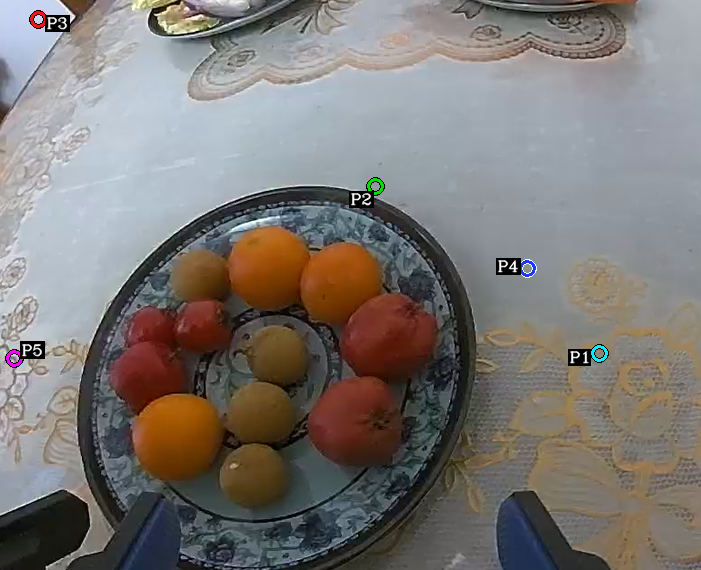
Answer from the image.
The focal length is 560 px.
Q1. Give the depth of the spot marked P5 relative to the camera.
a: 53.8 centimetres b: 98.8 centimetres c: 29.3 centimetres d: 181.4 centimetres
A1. c

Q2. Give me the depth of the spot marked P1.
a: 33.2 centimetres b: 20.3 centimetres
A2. b

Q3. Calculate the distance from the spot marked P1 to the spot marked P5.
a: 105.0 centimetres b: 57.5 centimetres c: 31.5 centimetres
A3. c

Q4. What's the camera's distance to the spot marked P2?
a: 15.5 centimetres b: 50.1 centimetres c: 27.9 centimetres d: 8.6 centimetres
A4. c

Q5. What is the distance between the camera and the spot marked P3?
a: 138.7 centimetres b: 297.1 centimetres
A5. a

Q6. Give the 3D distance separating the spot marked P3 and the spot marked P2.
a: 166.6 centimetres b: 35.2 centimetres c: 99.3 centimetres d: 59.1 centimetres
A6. a

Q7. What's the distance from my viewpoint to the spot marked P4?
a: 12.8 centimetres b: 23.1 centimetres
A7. b

